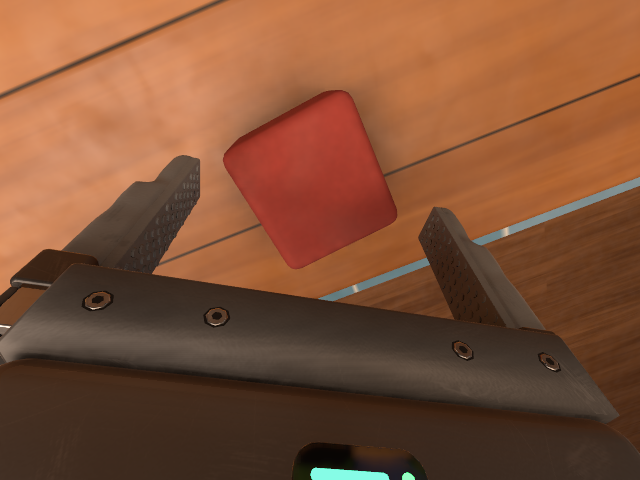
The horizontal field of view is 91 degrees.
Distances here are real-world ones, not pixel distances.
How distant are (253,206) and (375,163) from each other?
75 mm

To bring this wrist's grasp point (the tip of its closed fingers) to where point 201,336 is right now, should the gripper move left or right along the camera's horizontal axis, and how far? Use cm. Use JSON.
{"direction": "left", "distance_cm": 2.0}

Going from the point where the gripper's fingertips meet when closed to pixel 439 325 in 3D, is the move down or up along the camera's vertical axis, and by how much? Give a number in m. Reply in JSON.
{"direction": "down", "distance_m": 0.038}

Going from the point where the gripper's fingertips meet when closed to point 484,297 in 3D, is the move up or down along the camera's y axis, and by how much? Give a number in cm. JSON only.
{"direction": "down", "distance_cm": 3.8}

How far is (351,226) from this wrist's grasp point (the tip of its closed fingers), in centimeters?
4.6

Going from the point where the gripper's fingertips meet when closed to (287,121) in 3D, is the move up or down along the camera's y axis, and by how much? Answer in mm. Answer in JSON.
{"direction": "up", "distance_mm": 44}

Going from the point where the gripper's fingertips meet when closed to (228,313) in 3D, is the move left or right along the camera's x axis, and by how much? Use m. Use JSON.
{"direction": "left", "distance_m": 0.017}

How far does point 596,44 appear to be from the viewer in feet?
0.724

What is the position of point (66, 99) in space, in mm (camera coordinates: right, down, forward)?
(-160, -89, 198)

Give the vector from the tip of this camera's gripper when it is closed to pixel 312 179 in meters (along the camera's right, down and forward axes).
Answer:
(-0.004, -0.015, 0.025)

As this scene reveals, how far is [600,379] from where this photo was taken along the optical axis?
177.5 cm

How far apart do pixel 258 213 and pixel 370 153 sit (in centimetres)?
7.3

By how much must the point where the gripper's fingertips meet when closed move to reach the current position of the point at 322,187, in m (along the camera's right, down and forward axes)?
(0.002, -0.011, 0.028)

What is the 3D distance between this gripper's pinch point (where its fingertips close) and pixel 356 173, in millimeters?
39

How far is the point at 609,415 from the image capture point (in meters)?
0.061

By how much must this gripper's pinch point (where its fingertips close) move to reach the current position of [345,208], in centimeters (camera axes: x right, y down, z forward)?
(1.6, 0.0, 3.5)

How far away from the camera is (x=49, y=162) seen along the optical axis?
21.2cm

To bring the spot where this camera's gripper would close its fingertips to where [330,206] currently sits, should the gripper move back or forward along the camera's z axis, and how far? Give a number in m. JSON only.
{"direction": "forward", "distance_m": 0.033}

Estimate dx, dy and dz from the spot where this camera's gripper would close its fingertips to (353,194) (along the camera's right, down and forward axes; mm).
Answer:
(20, -8, 32)

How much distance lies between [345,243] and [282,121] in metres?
0.081
